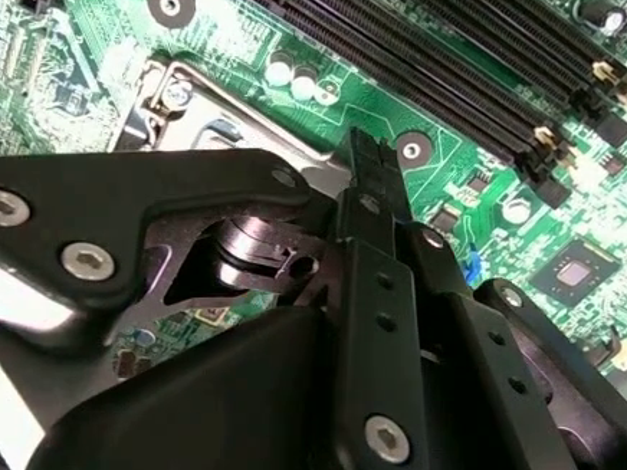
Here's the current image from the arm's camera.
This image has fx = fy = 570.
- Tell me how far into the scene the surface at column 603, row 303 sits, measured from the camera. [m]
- 0.196m
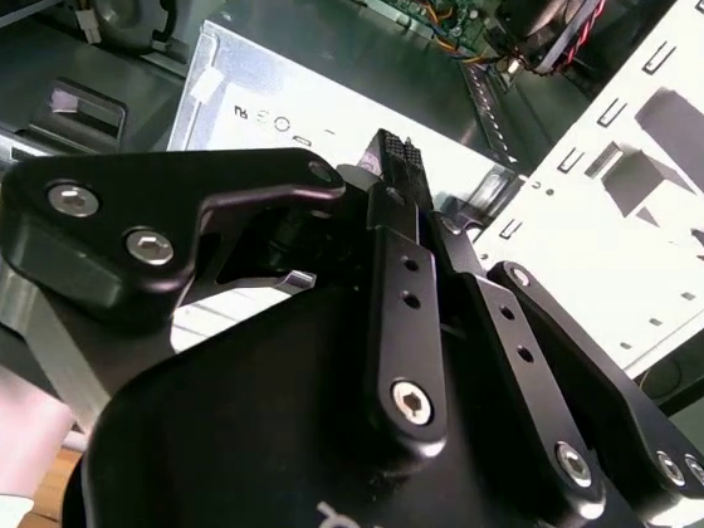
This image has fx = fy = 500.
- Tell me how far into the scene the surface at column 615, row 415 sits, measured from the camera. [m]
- 0.099m
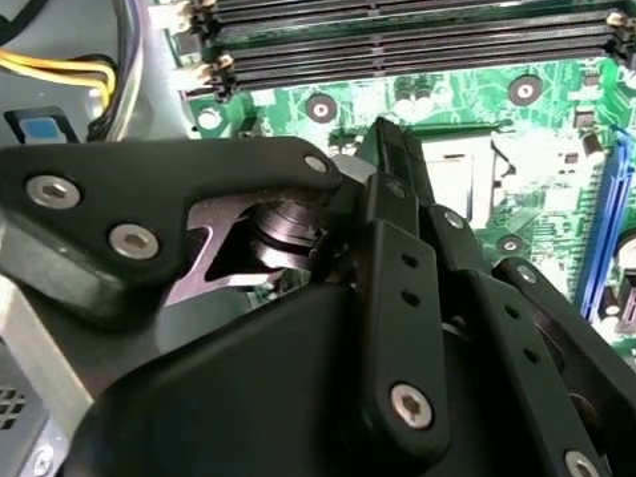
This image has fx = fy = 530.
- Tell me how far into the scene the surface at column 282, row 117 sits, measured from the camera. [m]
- 0.205m
